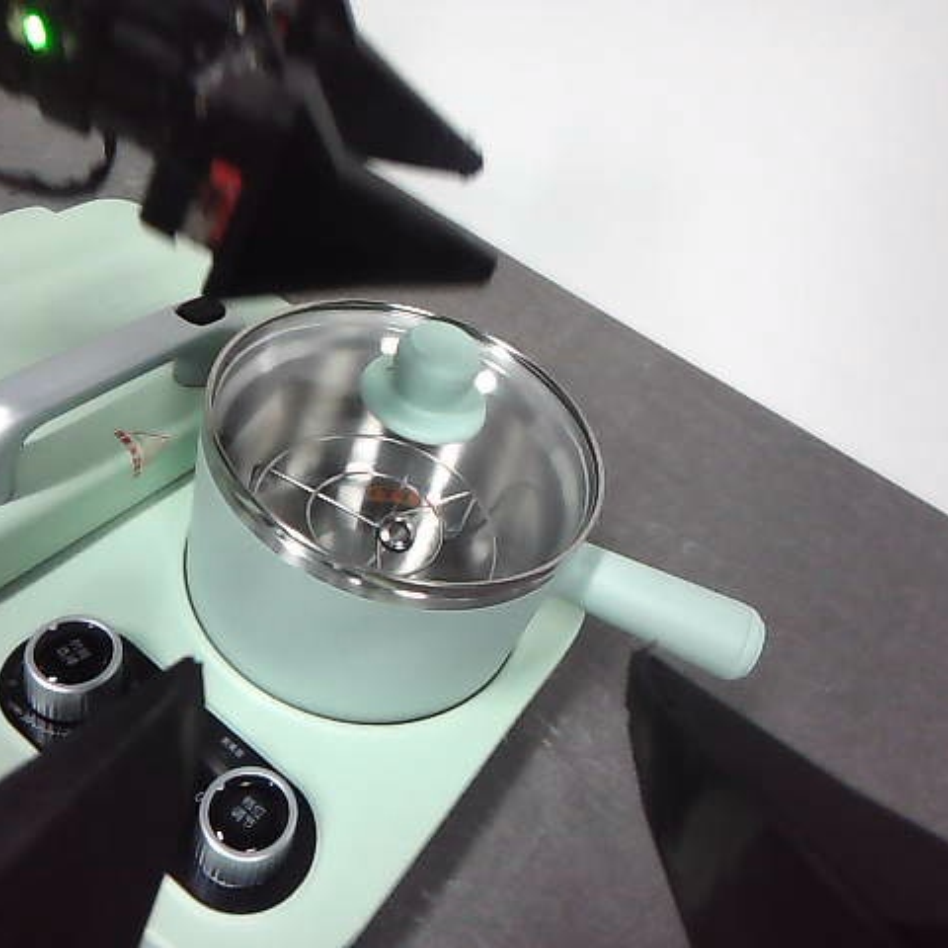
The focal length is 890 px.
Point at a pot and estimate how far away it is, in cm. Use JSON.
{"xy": [445, 443], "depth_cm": 32.1}
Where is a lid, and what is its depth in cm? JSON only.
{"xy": [384, 492], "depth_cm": 39.6}
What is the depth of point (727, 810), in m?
0.090
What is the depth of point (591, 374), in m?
0.661
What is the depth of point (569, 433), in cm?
37.0
